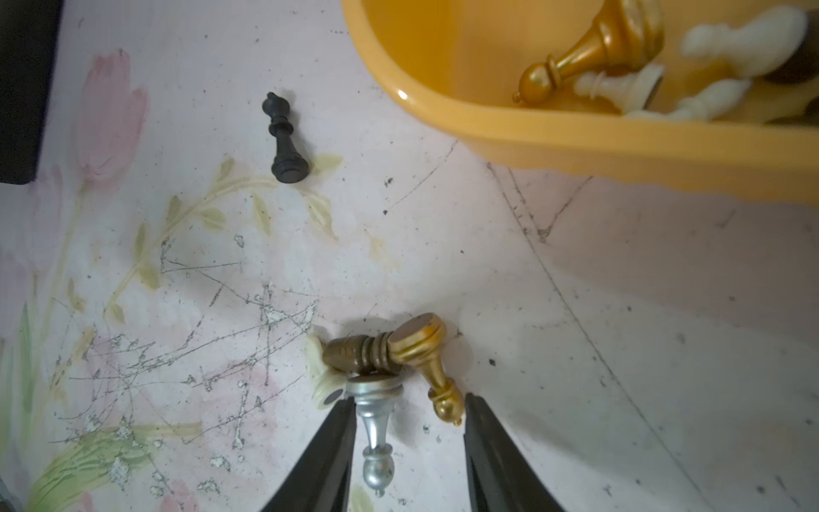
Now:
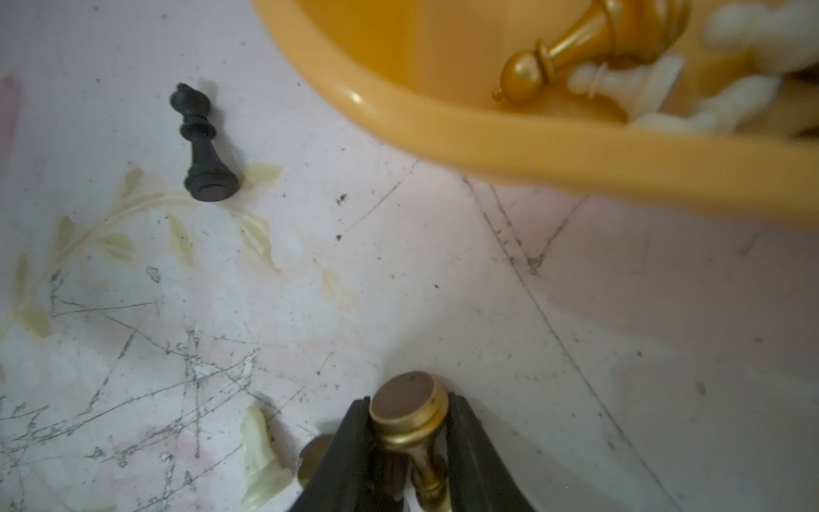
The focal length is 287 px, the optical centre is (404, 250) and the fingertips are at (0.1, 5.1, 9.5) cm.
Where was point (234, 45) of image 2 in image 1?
[310, 62]
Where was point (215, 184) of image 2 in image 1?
[293, 169]
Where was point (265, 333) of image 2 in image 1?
[324, 288]
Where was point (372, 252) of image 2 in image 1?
[411, 224]
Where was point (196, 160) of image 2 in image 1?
[279, 151]
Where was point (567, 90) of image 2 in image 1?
[573, 93]
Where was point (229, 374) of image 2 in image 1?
[294, 320]
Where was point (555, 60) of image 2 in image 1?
[561, 70]
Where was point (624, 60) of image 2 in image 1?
[619, 69]
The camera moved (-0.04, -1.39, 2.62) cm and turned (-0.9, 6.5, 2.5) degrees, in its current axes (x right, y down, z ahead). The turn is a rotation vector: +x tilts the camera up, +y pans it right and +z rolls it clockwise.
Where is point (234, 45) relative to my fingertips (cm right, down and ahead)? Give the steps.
Same point in image 1: (310, 62)
Lens distortion: small
Without the rotation = (310, 62) rotated by (0.9, -6.5, -2.5) degrees = (262, 52)
Disparity in x = 262 − 234 = 28 px
Pixels from centre = 262 − 404 = -142 px
Depth = (focal length × move right − pixels from centre × move ahead) / disparity = (287 × (-0.04) − (-142) × 2.62) / 28 = (-11.48 − (-372.04)) / 28 = 360.56 / 28 = 12.9 cm
Right of the camera ≈ -7.7 cm
Down from the camera ≈ -8.6 cm
Offset = (right, down, depth) − fingertips = (-7.7, -8.6, 12.9) − (0.1, 5.1, 9.5) = (-7.8, -13.7, 3.4) cm
Between the fingers? no
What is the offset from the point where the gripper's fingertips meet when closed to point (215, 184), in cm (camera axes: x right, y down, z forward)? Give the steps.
Same point in image 1: (293, 169)
Lens distortion: small
Without the rotation = (293, 169) rotated by (0.9, -6.5, -2.5) degrees = (249, 166)
Disparity in x = 249 − 215 = 34 px
Pixels from centre = 249 − 404 = -155 px
Depth = (focal length × move right − pixels from centre × move ahead) / disparity = (287 × (-0.04) − (-155) × 2.62) / 34 = (-11.48 − (-406.1)) / 34 = 394.62 / 34 = 11.6 cm
Right of the camera ≈ -7.7 cm
Down from the camera ≈ -2.5 cm
Offset = (right, down, depth) − fingertips = (-7.7, -2.5, 11.6) − (0.1, 5.1, 9.5) = (-7.8, -7.6, 2.1) cm
Between the fingers? no
